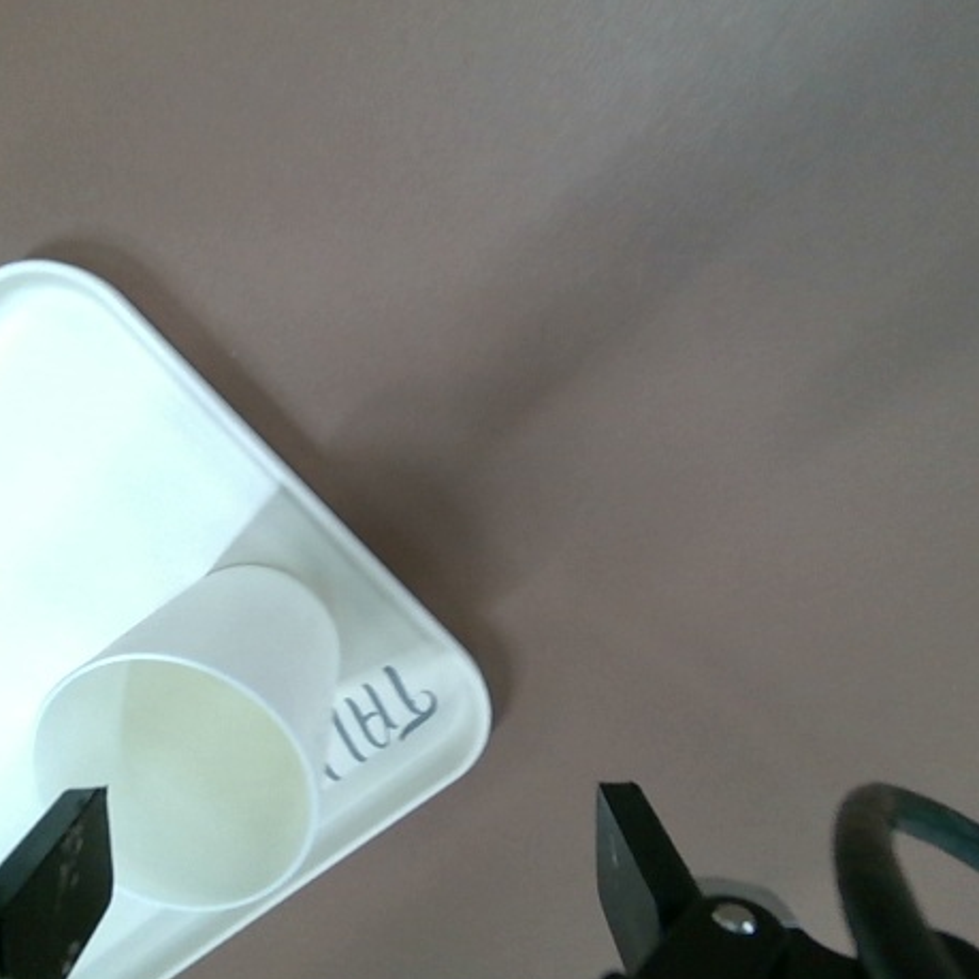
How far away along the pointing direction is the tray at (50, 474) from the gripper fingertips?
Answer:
12.0 cm
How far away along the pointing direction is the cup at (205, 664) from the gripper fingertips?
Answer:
4.1 cm
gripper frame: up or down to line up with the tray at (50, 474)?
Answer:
Up
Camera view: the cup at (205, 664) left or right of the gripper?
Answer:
Left
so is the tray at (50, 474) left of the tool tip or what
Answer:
Yes
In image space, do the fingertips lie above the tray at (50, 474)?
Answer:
No
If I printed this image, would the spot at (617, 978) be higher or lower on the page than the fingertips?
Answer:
Lower
